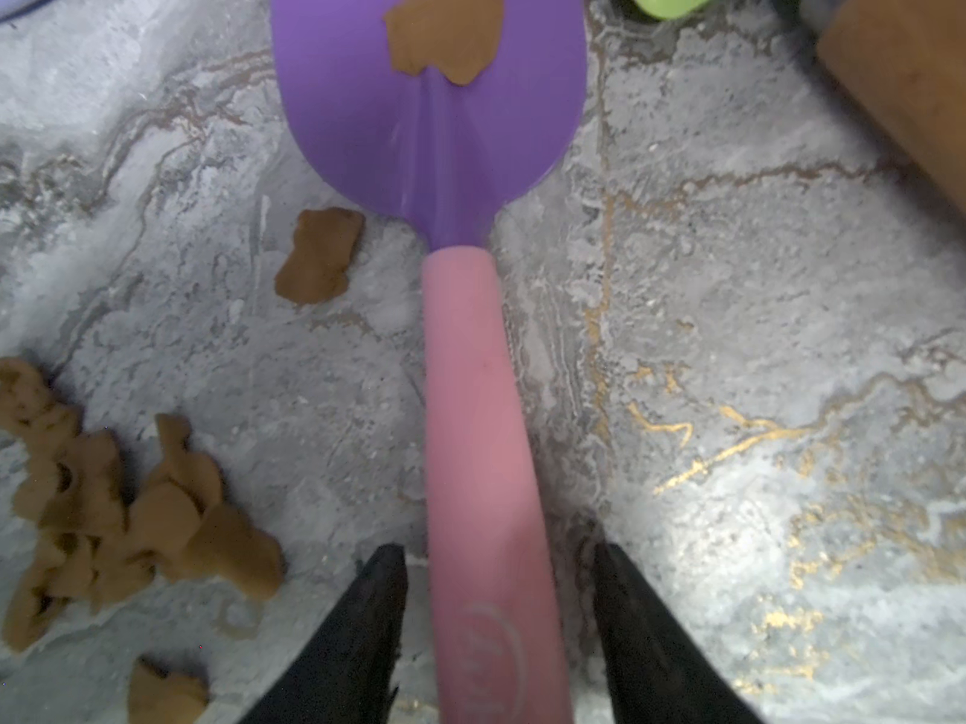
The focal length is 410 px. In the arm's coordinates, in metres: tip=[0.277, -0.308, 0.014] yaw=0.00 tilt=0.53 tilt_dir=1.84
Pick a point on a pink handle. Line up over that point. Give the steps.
Pink handle: at (477, 408)
Going straight down, the gripper lands at: (503, 572)
Gap right in the picture ≈ -0.002 m
Gap up in the picture ≈ 0.038 m
Picture right, in the arm's axes = (cos(yaw), sin(yaw)) = (cos(0.00), sin(0.00)) = (1.000, 0.000)
Picture up, in the arm's axes = (-sin(yaw), cos(yaw)) = (0.000, 1.000)
Move = gap right · picture right + gap up · picture up = -0.002 · (1.000, 0.000) + 0.038 · (0.000, 1.000) = (-0.002, 0.038) m
New position = tip + move = (0.277, -0.308) + (-0.002, 0.038) = (0.275, -0.270) m
Distance to move = √((-0.002)² + 0.038²) = 0.038 m
Already lined up (within 0.02 m)? 0.038 ≥ 0.02, so no
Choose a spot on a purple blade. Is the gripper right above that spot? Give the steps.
Purple blade: at (427, 137)
Going straight down, the gripper lands at: (503, 572)
Gap right in the picture ≈ -0.018 m
Gap up in the picture ≈ 0.097 m
Picture right, in the arm's axes = (cos(yaw), sin(yaw)) = (cos(0.00), sin(0.00)) = (1.000, 0.000)
Picture up, in the arm's axes = (-sin(yaw), cos(yaw)) = (0.000, 1.000)
Move = gap right · picture right + gap up · picture up = -0.018 · (1.000, 0.000) + 0.097 · (0.000, 1.000) = (-0.018, 0.097) m
New position = tip + move = (0.277, -0.308) + (-0.018, 0.097) = (0.259, -0.211) m
Distance to move = √((-0.018)² + 0.097²) = 0.099 m
Lined up (within 0.02 m)? 0.099 ≥ 0.02, so no
